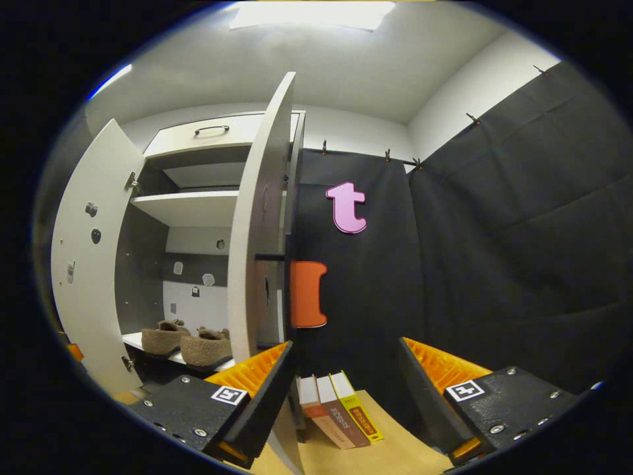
**What depth does the camera see the slippers @ 184,342 at? Give it in m.**
0.327

**What depth does the camera see the black cloth wall @ 514,231 at? Give it in m.**
0.449

**What depth does the camera see the point at 252,94 at? Give it in m.**
1.561

